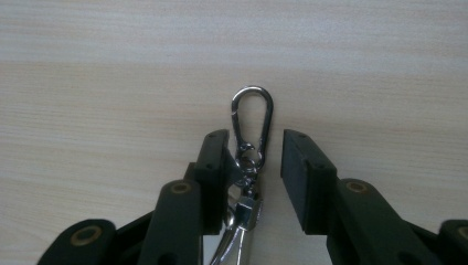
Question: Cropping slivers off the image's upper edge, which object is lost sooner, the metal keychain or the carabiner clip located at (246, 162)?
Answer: the carabiner clip

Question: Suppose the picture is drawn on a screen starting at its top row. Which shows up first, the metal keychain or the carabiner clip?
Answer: the carabiner clip

